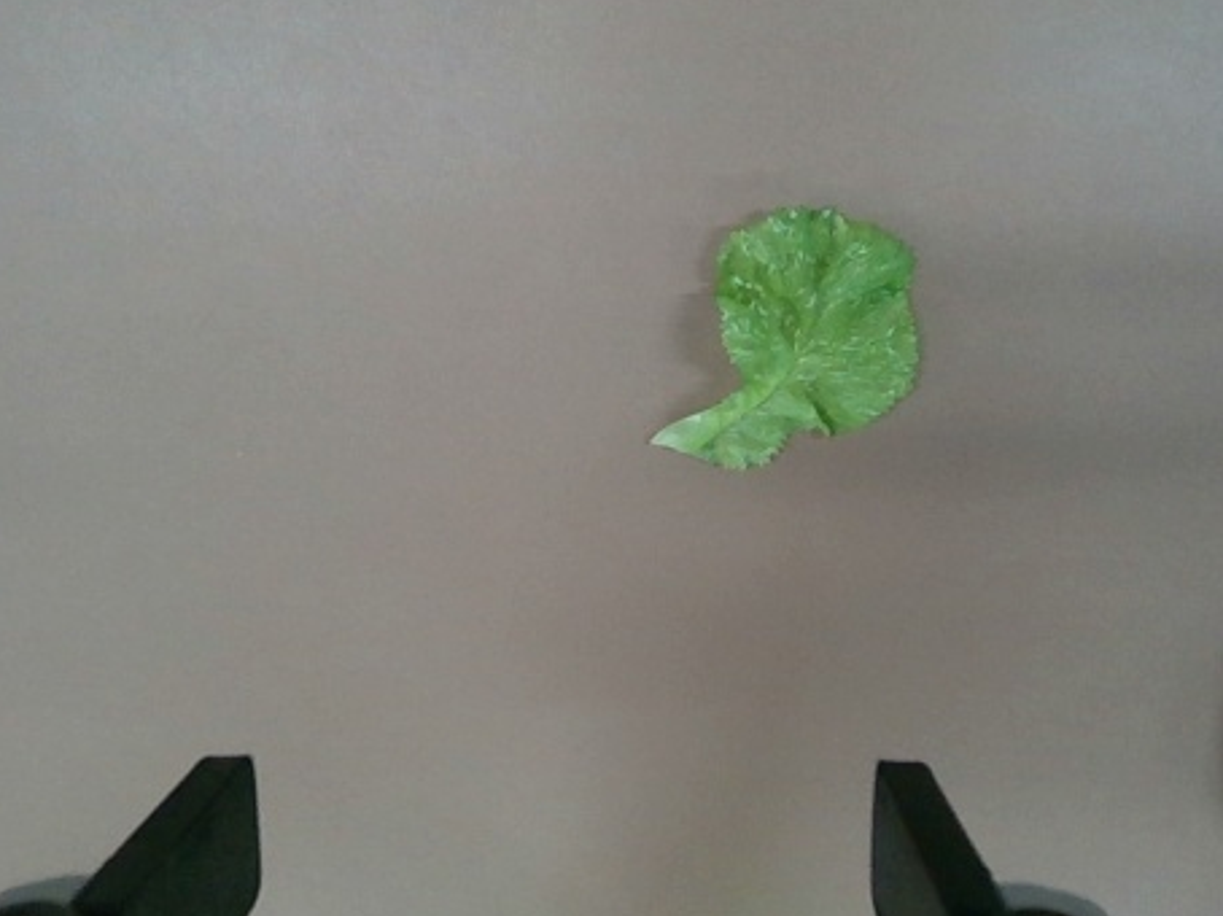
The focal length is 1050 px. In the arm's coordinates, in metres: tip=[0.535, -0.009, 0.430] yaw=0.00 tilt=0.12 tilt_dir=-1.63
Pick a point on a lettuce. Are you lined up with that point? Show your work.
Lettuce: pixel (817, 319)
Spot straight below the gripper: (618, 374)
Offset right in the image ≈ 0.109 m
Offset up in the image ≈ 0.031 m
Image right, in the arm's axes = (cos(yaw), sin(yaw)) = (cos(0.00), sin(0.00)) = (1.000, 0.000)
Image up, in the arm's axes = (-sin(yaw), cos(yaw)) = (0.000, 1.000)
Move = offset right · image right + offset up · image up = 0.109 · (1.000, 0.000) + 0.031 · (0.000, 1.000) = (0.109, 0.031) m
New position = tip + move = (0.535, -0.009) + (0.109, 0.031) = (0.644, 0.022) m
Distance to move = √(0.109² + 0.031²) = 0.113 m
Lined up (within 0.02 m)? 0.113 ≥ 0.02, so no
